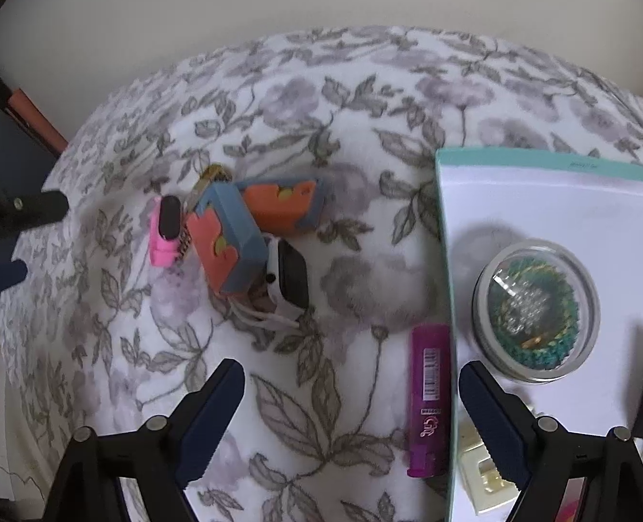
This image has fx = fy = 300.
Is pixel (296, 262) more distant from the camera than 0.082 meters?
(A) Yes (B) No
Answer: (A) Yes
